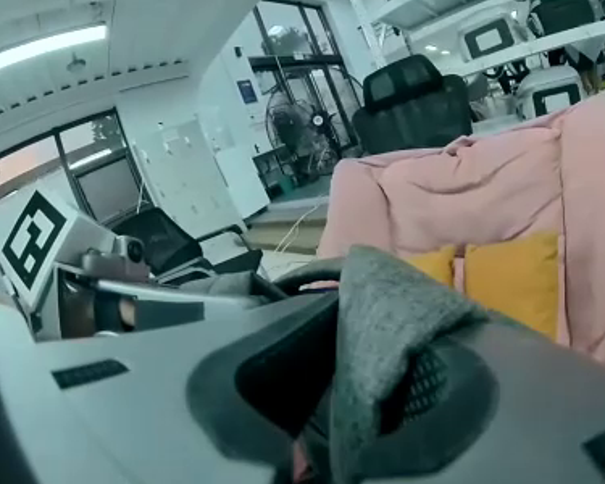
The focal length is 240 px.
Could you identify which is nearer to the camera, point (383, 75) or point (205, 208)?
point (383, 75)

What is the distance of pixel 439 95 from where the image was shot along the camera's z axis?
0.779 m

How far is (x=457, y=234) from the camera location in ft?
1.373

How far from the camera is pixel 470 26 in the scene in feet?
2.270

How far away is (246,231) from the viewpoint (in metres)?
3.662

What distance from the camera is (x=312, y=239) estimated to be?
93.63 inches

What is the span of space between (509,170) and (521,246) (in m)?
0.138

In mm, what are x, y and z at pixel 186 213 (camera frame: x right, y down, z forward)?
(-1547, -320, 3196)

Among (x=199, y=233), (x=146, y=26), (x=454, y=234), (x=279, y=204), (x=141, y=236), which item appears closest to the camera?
(x=454, y=234)

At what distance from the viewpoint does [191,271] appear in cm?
121.6

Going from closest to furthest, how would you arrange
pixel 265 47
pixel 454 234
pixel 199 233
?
pixel 454 234 < pixel 199 233 < pixel 265 47

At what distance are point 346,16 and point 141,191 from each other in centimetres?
670.7

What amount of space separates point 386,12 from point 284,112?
3820 millimetres

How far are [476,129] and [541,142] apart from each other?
113.6cm

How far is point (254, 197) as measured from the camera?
375.6 cm

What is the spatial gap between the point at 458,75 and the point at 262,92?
450.5 centimetres

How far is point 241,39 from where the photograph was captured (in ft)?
12.352

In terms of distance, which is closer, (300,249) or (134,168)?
(300,249)

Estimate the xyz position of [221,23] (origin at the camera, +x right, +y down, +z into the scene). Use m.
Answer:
(-1.145, -2.584, 2.239)

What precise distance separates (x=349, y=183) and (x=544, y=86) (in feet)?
3.454

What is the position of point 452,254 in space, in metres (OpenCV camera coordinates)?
(0.280, 0.035, 0.417)

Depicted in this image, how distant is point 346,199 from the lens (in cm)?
56.5

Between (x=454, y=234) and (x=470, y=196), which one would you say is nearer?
(x=470, y=196)
